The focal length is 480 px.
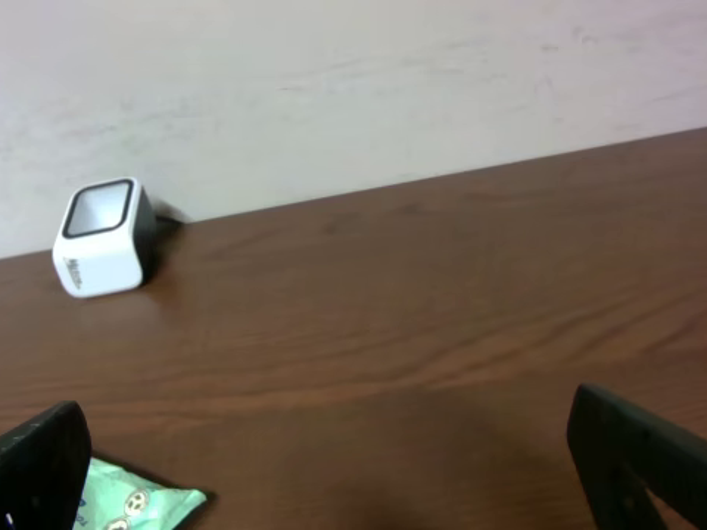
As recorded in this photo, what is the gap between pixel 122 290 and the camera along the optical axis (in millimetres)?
484

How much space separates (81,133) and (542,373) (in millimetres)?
549

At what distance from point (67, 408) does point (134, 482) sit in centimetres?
20.2

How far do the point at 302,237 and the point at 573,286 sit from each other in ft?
0.88

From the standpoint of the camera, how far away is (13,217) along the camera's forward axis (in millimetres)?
587

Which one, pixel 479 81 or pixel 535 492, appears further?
pixel 479 81

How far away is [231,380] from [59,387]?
0.493ft

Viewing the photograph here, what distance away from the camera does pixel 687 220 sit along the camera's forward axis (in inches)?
17.21

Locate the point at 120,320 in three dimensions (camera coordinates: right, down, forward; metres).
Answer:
(-0.223, 0.053, 0.439)

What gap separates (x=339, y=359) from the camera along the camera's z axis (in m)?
0.35

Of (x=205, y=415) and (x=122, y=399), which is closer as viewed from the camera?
(x=205, y=415)

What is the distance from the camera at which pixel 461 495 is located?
250 millimetres

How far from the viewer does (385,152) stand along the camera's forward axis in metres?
0.59

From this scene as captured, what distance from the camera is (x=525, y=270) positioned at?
0.41 meters

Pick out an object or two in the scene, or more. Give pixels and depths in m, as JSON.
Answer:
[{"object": "small white scanner", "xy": [103, 240], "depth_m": 0.459}]

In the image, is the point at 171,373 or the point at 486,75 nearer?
the point at 171,373

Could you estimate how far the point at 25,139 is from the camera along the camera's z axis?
54.1 centimetres

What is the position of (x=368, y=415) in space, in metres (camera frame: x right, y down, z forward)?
(0.009, 0.095, 0.302)
